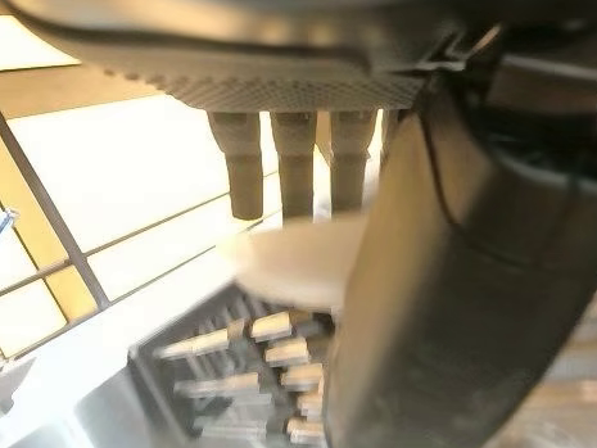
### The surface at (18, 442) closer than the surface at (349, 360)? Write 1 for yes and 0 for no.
0

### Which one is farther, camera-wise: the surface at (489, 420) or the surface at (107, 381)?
the surface at (107, 381)

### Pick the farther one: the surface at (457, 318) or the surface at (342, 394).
the surface at (342, 394)

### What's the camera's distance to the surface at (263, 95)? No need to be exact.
8 cm

